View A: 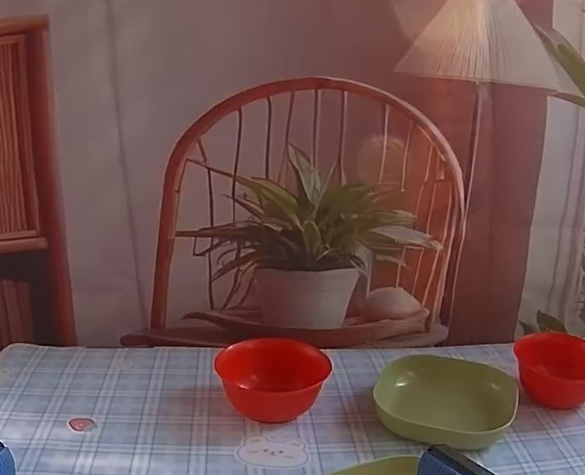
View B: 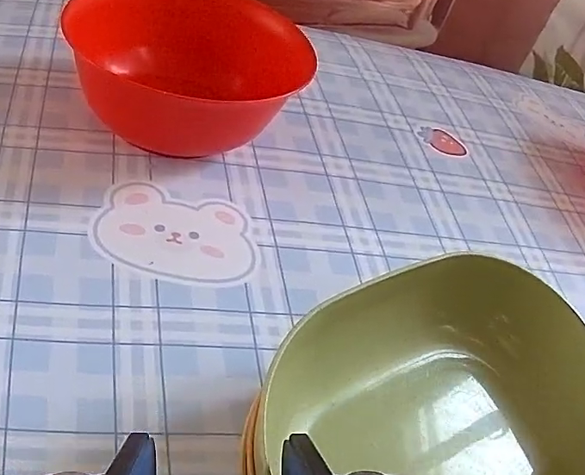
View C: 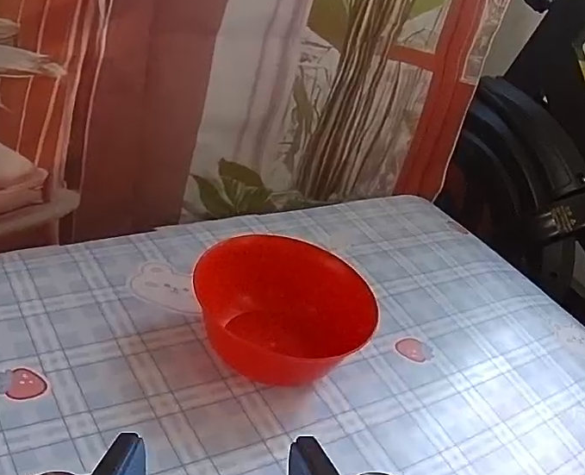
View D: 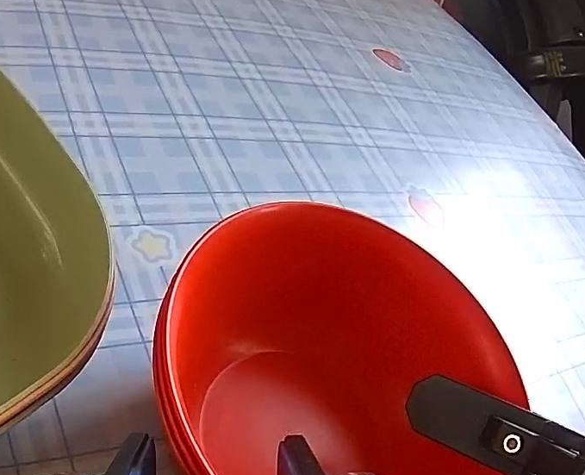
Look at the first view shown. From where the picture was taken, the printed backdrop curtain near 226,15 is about 70 cm away.
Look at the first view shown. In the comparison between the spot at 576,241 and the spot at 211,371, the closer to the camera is the spot at 211,371.
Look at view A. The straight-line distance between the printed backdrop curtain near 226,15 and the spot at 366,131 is 21 cm.
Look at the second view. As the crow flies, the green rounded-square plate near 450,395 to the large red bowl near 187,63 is 20 cm.
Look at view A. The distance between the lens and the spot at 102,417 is 58 cm.
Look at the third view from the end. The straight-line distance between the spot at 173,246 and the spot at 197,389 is 6 cm.
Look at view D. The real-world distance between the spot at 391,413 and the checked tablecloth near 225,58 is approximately 20 cm.
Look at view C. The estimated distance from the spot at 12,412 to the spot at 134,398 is 7 cm.
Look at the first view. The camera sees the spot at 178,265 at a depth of 79 cm.
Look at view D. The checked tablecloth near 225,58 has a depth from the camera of 32 cm.
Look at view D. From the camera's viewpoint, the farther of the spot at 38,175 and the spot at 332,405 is the spot at 332,405.
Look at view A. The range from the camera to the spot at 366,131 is 76 cm.
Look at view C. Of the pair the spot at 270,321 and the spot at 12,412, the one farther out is the spot at 270,321.
